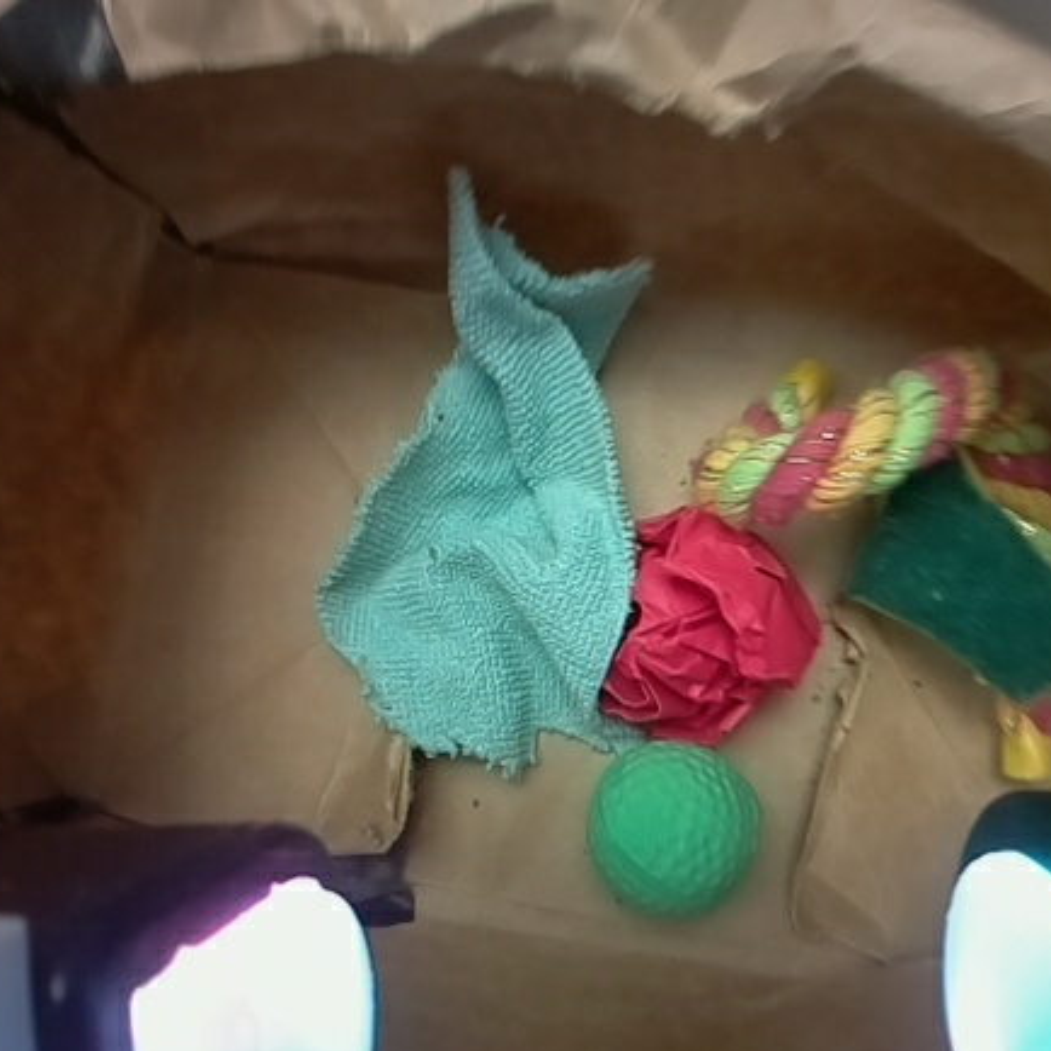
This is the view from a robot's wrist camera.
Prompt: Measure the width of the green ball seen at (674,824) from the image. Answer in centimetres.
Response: 3.8 centimetres.

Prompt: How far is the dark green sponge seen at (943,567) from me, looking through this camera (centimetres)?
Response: 17.1 centimetres.

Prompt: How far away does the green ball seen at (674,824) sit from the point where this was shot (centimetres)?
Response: 17.2 centimetres.

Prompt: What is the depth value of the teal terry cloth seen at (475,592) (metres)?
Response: 0.195 metres.

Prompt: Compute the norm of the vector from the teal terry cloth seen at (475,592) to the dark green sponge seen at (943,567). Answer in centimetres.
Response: 10.8 centimetres.

